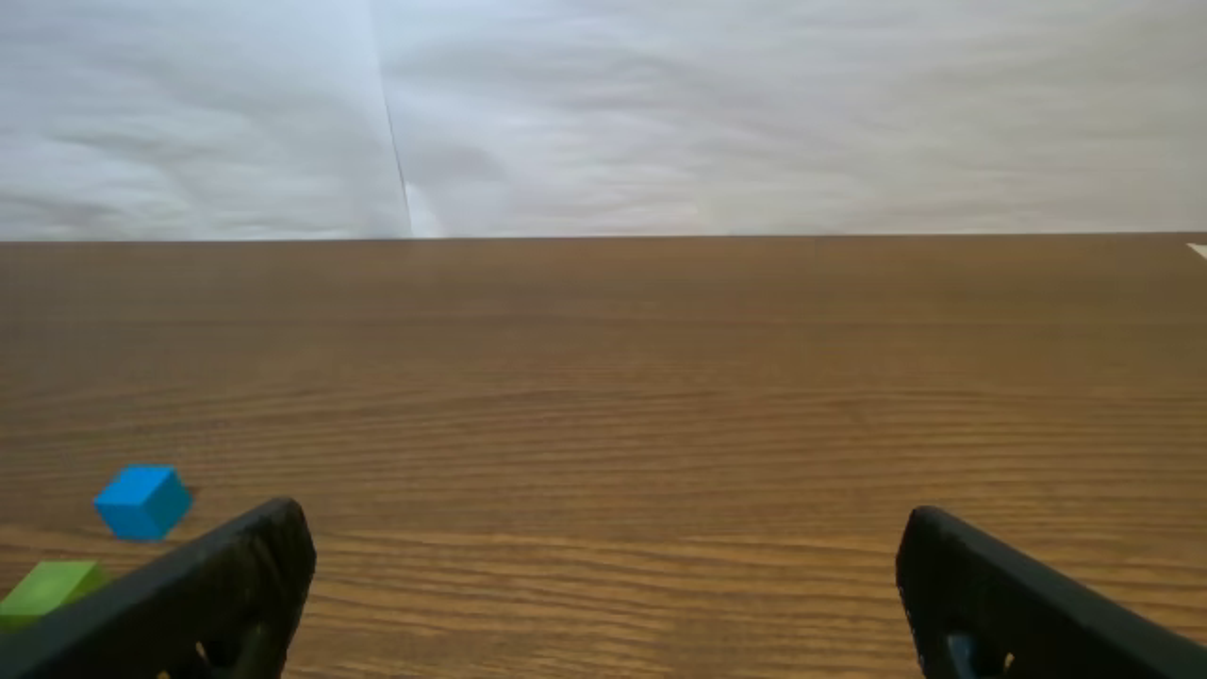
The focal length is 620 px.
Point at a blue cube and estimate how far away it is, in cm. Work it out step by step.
Position in the image: (140, 500)
Endpoints: (118, 476), (172, 529)
Size in the image = sqrt((172 - 118)^2 + (529 - 476)^2) = 76 px
True size: about 4.0 cm
Depth = focal length * true size / size in the image = 620 * 4.0 / 76 = 32.6 cm
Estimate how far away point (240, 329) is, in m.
0.50
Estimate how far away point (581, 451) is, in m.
0.37
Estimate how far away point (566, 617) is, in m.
0.28
